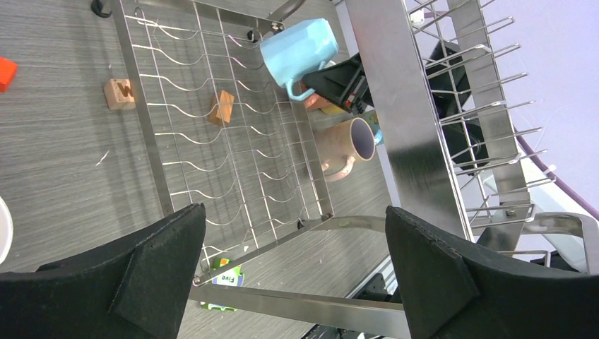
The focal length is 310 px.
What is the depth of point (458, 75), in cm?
36.9
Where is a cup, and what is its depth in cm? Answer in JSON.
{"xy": [346, 140], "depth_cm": 57.2}
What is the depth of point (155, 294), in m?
0.097
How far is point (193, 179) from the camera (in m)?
0.450
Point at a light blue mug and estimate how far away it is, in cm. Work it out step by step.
Location: (298, 51)
Edges: (273, 75), (336, 42)
Size in pixels = sqrt((336 - 273)^2 + (75 - 42)^2) = 71 px
Real size ≈ 11.1 cm
Depth = focal length * real size / size in pixels = 310 * 11.1 / 71 = 48.5 cm
